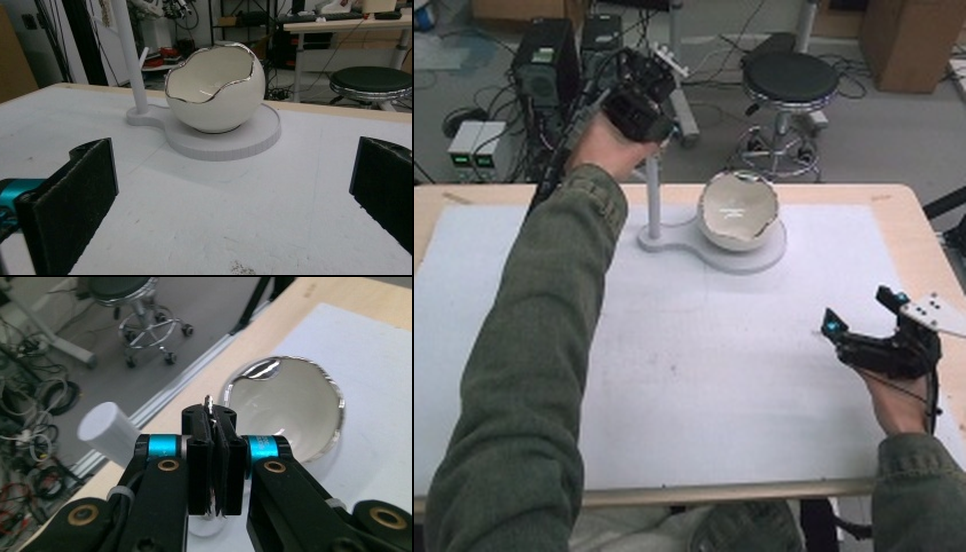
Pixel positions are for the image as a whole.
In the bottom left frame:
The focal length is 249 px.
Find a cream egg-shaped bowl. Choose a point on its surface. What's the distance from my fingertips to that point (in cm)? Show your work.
Where the fingertips would meet: at (204, 431), depth ~ 11.4 cm
Cream egg-shaped bowl: at (284, 409), depth ~ 32.4 cm
Forward = object depth - fingertip depth = 32.4 - 11.4 = 21.0 cm
Right of the fingertips ~ 12.2 cm
Down from the fingertips ~ -1.4 cm
Total distance = sqrt(forward**2 + right**2 + down**2) = sqrt(21.0**2 + 12.2**2 + (-1.4)**2) = 24.3 cm
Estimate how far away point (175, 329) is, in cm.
146.6
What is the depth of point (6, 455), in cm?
125.4
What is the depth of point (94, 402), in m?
1.336
